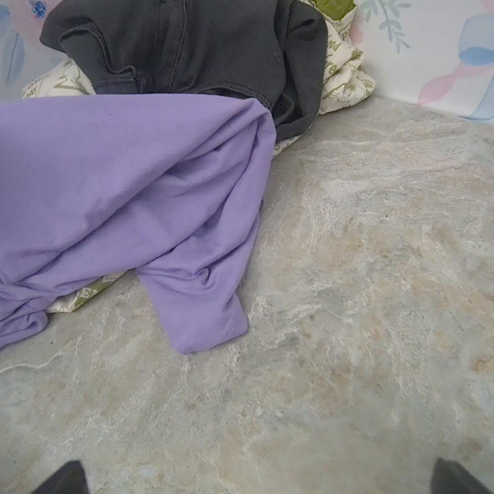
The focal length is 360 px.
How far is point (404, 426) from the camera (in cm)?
26.3
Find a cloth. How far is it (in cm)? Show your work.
Location: (157, 30)
Edges: (55, 6), (321, 73)
Size in the image = sqrt((321 - 55)^2 + (73 - 6)^2) = 274 px
Actual size ≈ 29.7 cm
Depth = focal length * actual size / size in the image = 360 * 29.7 / 274 = 39.0 cm
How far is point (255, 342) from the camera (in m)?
0.314
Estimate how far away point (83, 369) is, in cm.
32.0
